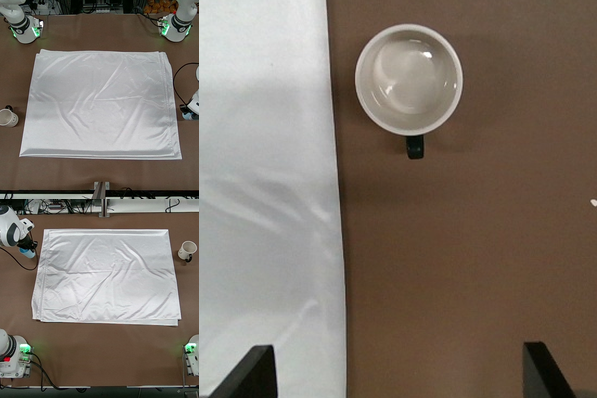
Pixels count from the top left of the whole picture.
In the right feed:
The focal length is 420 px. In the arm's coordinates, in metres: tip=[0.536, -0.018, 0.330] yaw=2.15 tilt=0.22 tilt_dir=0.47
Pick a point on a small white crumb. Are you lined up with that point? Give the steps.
Small white crumb: pixel (595, 203)
Going straight down, the gripper lands at: (422, 152)
Error right in the image ≈ 0.204 m
Error up in the image ≈ -0.063 m
Image right, in the arm's axes = (cos(yaw), sin(yaw)) = (cos(2.15), sin(2.15)) = (-0.547, 0.837)
Image up, in the arm's axes = (-sin(yaw), cos(yaw)) = (-0.837, -0.547)
Move = error right × image right + error up × image up = 0.204 × (-0.547, 0.837) + (-0.063) × (-0.837, -0.547) = (-0.059, 0.205) m
Target = tip + move = (0.536, -0.018) + (-0.059, 0.205) = (0.477, 0.187) m
Length of the move = √((-0.059)² + 0.205²) = 0.213 m
Lined up (within 0.02 m)? 0.213 ≥ 0.02, so no
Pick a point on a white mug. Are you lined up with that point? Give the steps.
White mug: pixel (409, 80)
Going straight down, the gripper lands at: (422, 152)
Error right in the image ≈ -0.013 m
Error up in the image ≈ 0.080 m
Image right, in the arm's axes = (cos(yaw), sin(yaw)) = (cos(2.15), sin(2.15)) = (-0.547, 0.837)
Image up, in the arm's axes = (-sin(yaw), cos(yaw)) = (-0.837, -0.547)
Move = error right × image right + error up × image up = -0.013 × (-0.547, 0.837) + 0.080 × (-0.837, -0.547) = (-0.060, -0.055) m
Target = tip + move = (0.536, -0.018) + (-0.060, -0.055) = (0.476, -0.073) m
Length of the move = √((-0.060)² + (-0.055)²) = 0.081 m
Lined up (within 0.02 m)? 0.081 ≥ 0.02, so no
